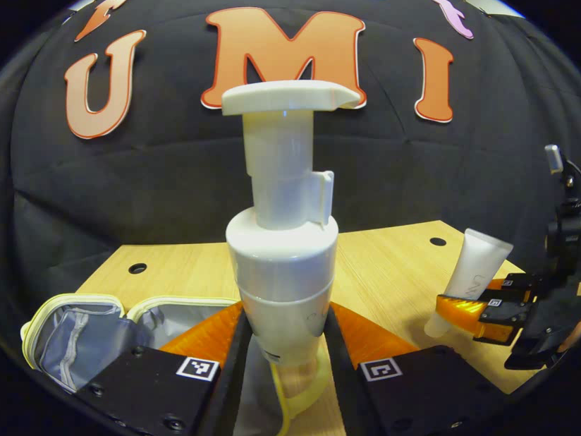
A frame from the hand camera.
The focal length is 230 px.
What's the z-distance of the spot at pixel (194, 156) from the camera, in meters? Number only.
0.481

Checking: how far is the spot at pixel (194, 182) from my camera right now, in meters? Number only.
0.516

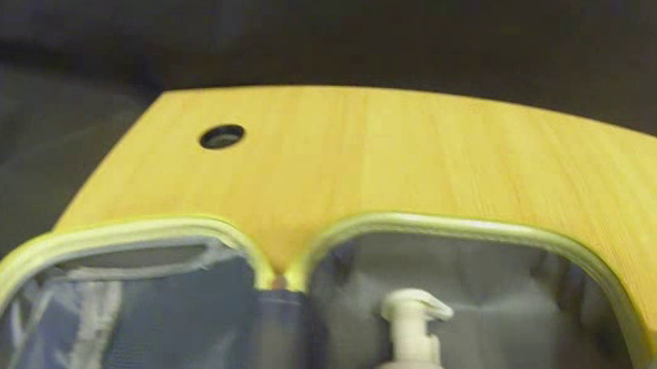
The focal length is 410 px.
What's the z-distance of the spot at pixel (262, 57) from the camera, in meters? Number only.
0.498

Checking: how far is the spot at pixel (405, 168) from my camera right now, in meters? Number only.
0.431

